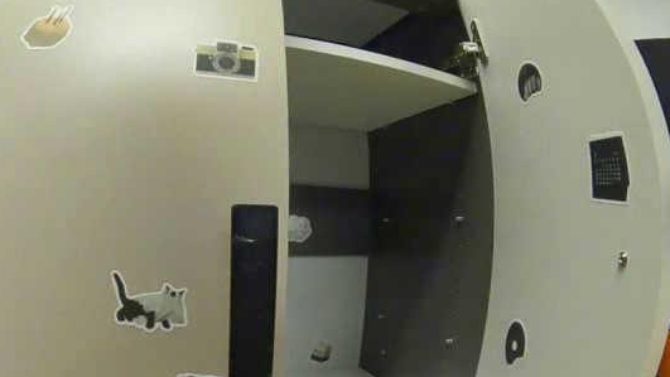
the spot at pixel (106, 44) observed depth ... 0.237 meters.
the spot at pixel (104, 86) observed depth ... 0.232 meters.
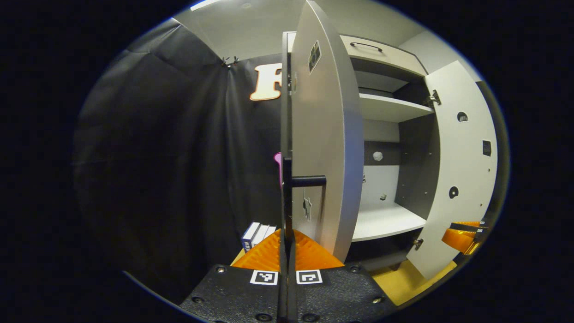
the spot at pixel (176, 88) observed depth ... 0.338 meters.
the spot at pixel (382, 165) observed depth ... 0.513 meters.
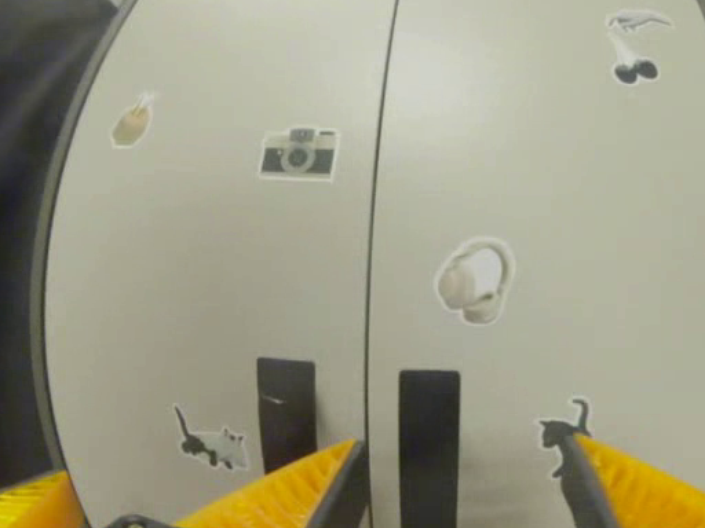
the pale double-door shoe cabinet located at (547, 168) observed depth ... 0.227 meters.
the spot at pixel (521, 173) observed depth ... 0.230 meters.
